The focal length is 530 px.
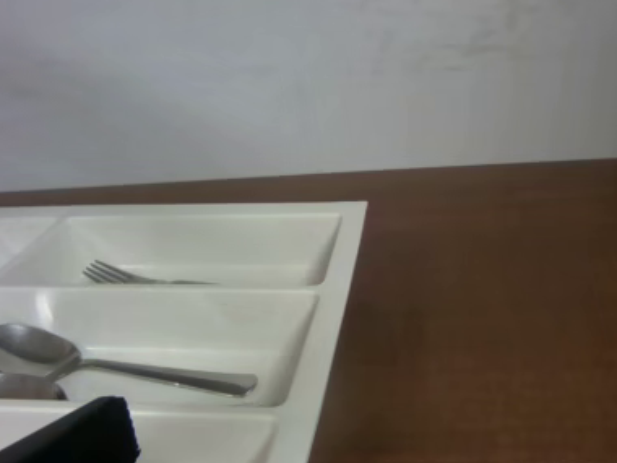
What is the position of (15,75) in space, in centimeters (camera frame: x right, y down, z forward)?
(-31.1, -16.8, 60.8)

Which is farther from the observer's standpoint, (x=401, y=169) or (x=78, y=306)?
(x=401, y=169)

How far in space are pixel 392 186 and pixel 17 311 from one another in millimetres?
365

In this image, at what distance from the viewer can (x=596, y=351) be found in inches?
12.87

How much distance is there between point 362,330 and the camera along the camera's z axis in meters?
0.380

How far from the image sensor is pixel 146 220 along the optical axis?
46.5cm

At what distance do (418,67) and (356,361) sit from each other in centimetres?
33.8

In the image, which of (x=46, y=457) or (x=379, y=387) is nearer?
(x=46, y=457)

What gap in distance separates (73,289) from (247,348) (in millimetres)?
125

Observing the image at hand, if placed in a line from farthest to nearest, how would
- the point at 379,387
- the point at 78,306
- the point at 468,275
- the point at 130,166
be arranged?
1. the point at 130,166
2. the point at 468,275
3. the point at 78,306
4. the point at 379,387

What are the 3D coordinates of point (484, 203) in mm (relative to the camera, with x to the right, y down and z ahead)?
(180, -28, 519)

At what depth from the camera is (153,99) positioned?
1.981 feet

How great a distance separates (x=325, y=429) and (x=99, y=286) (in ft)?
0.602

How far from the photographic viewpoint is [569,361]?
0.324m

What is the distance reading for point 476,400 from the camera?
1.014 feet

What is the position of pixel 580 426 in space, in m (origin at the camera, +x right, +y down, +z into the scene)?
(0.155, 0.111, 0.281)

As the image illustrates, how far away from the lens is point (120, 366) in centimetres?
37.5

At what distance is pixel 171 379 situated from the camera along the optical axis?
1.176 ft

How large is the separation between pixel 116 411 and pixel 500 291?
0.352 metres

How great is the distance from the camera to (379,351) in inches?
14.12

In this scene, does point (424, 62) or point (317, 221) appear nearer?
point (317, 221)

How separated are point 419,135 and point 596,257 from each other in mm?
245

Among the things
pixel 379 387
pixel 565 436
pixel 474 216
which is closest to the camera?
pixel 565 436
